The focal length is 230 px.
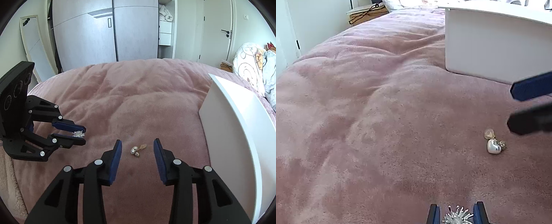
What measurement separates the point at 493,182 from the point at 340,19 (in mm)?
2061

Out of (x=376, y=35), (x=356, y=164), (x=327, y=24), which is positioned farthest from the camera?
(x=327, y=24)

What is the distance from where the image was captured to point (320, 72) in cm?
31.3

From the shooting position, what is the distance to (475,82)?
0.280 meters

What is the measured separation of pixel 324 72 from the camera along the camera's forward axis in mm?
312

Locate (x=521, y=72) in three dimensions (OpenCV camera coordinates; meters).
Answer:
(0.135, -0.056, 0.265)

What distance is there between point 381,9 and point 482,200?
1.393 metres

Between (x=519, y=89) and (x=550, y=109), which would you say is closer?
(x=550, y=109)

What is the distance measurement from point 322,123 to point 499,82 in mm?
230

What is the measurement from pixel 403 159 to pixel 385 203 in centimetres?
4.6

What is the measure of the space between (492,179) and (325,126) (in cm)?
17.6

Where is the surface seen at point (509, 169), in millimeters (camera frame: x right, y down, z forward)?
(77, 45, 165)

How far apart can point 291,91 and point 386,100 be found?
147mm

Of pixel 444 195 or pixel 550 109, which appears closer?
pixel 550 109

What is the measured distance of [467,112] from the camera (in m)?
0.227

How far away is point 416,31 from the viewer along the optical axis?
0.480m

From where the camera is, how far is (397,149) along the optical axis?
0.646 feet

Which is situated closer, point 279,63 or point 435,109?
point 435,109

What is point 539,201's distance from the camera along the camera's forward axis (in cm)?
13.7

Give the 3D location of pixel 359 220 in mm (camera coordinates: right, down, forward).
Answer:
(-39, 71, 136)

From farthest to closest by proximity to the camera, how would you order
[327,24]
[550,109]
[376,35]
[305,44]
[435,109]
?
[305,44], [327,24], [376,35], [435,109], [550,109]

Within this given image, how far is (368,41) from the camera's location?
39.2 cm

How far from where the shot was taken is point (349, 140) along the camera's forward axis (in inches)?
8.44
